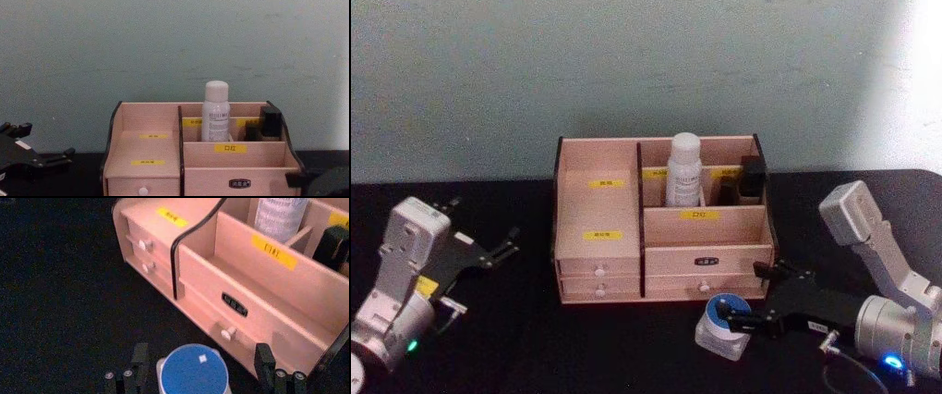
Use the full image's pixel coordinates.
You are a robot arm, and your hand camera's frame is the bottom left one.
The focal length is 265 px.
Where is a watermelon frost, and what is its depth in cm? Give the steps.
Position in the image: (192, 381)
Opposite edges: (157, 378), (228, 374)
Size in the image = √((228 - 157)² + (378 - 374)²) = 71 px
Actual size ≈ 5.6 cm
Distance = focal length × actual size / size in the image = 265 × 5.6 / 71 = 20.9 cm
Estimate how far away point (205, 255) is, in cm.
31.0
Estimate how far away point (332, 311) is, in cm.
23.2
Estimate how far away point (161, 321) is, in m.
0.307
